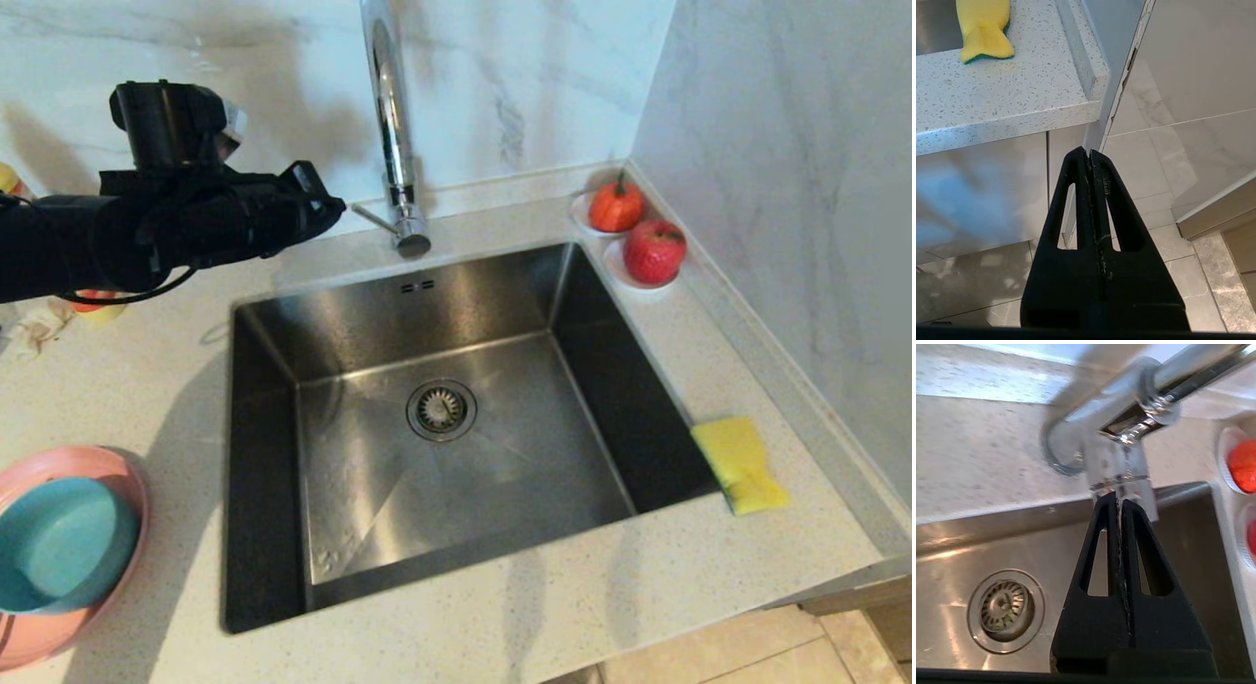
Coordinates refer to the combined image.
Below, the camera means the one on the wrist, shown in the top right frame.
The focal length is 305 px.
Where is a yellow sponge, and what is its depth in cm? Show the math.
Position in the image: (985, 29)
Endpoints: (961, 31), (1006, 28)
Size in pixels = sqrt((1006 - 961)**2 + (31 - 28)**2) = 45 px
Physical size ~ 4.9 cm
Depth = focal length * physical size / size in pixels = 305 * 4.9 / 45 = 33.2 cm
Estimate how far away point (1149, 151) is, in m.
0.431
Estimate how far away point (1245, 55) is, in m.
0.272
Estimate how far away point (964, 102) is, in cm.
29.6
